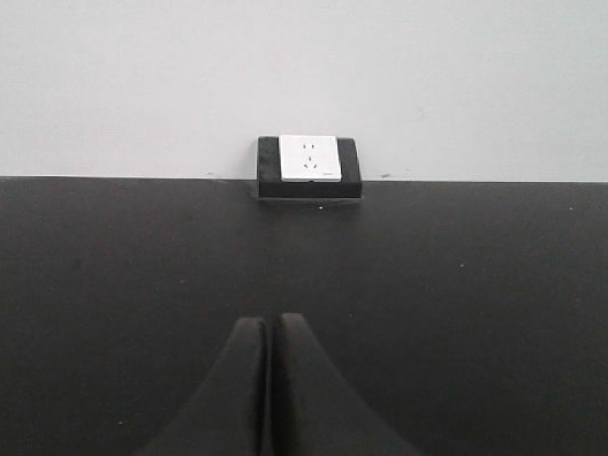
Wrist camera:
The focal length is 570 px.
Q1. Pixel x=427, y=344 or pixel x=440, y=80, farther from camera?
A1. pixel x=440, y=80

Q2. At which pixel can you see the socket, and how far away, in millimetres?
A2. x=309, y=165, 806 mm

